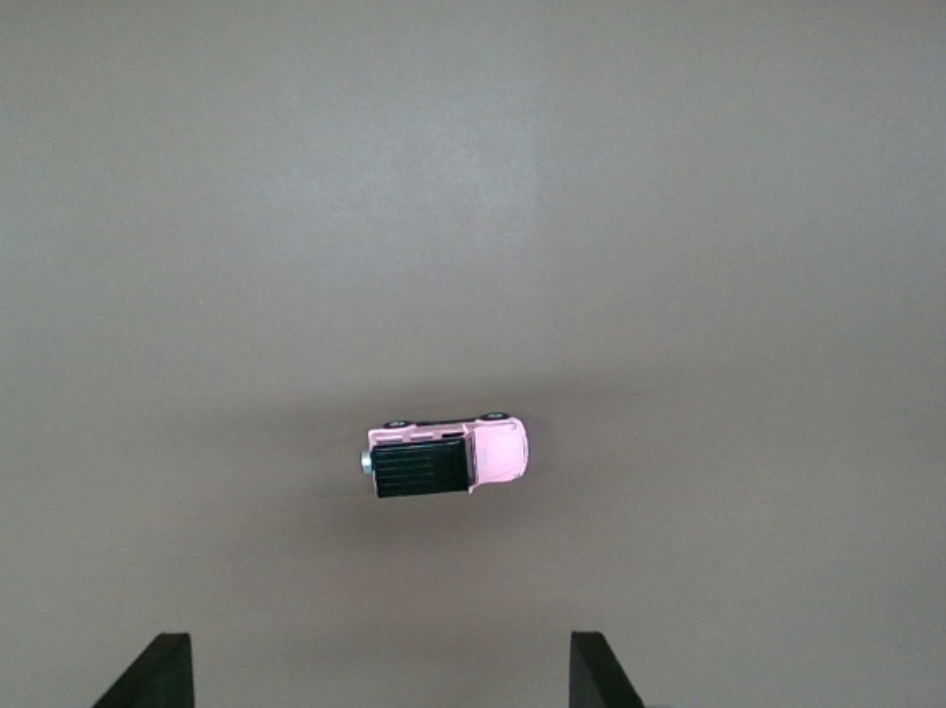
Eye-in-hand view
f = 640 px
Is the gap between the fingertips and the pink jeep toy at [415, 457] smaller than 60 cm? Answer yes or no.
Yes
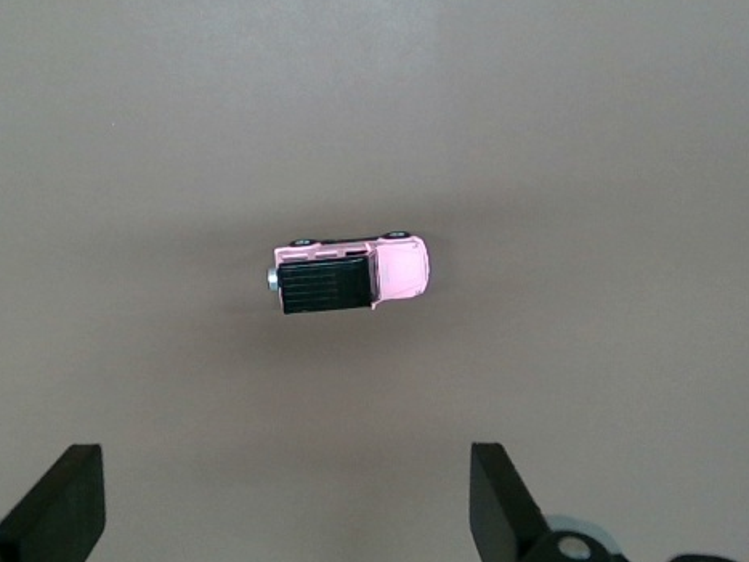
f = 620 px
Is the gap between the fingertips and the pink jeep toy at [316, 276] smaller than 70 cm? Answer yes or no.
Yes
